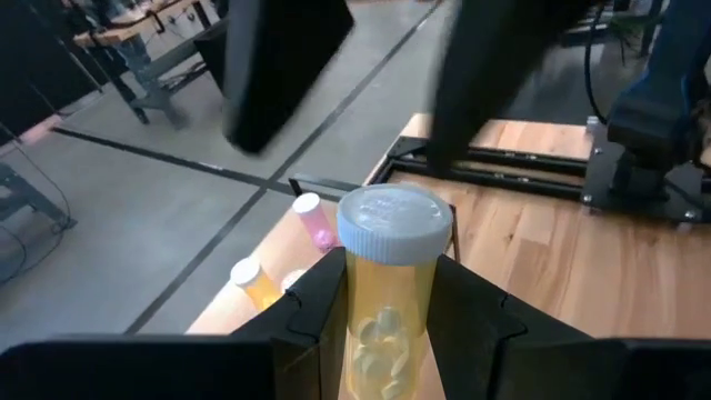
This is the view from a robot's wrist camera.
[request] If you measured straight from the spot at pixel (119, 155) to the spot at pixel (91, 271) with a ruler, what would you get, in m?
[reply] about 1.443 meters
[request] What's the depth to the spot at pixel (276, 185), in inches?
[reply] about 88.2 inches
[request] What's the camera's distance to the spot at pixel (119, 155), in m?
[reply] about 3.140 meters
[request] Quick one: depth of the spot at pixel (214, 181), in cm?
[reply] about 244.2 centimeters
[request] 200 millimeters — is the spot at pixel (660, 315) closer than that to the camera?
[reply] no
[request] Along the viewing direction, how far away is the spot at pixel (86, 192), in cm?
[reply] about 280.1 centimeters
